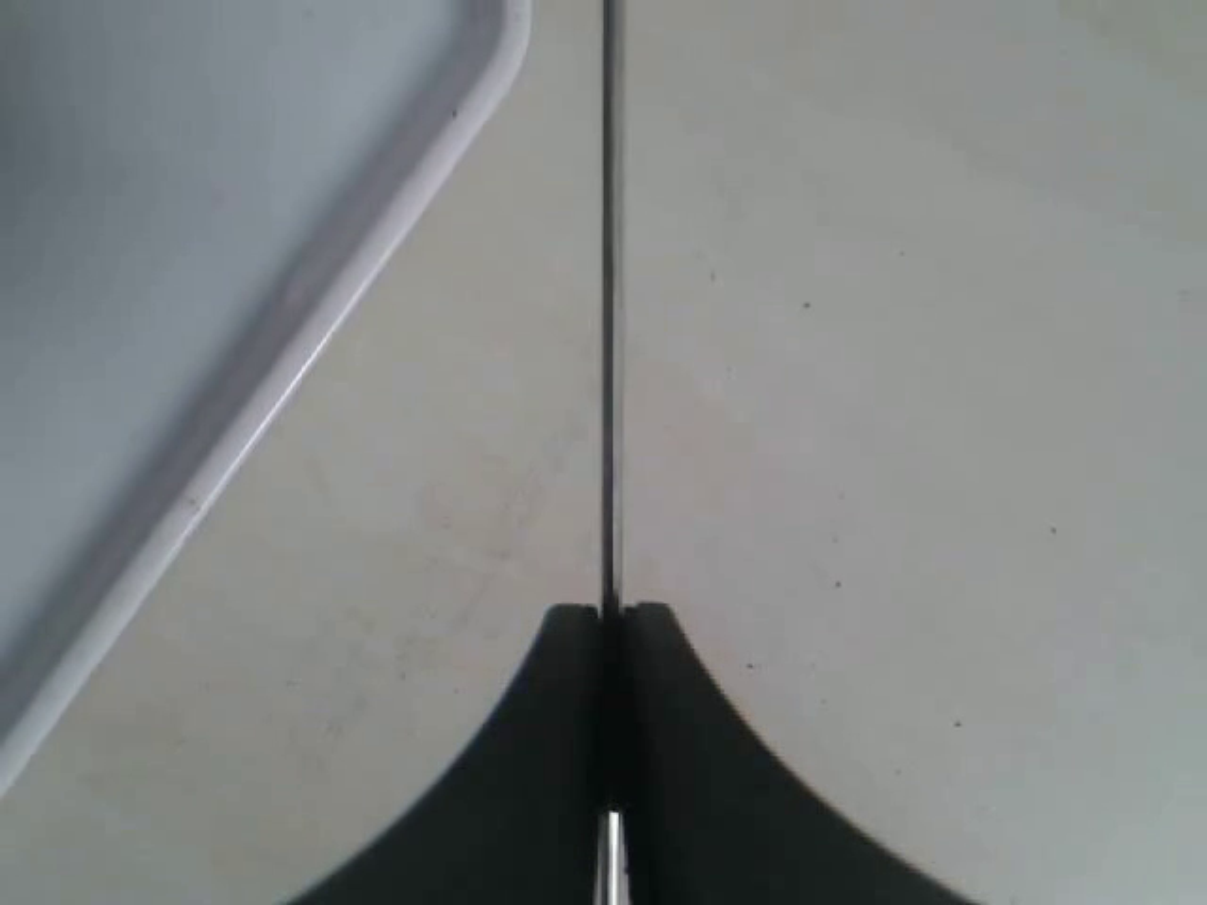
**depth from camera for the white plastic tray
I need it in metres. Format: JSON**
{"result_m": 0.213}

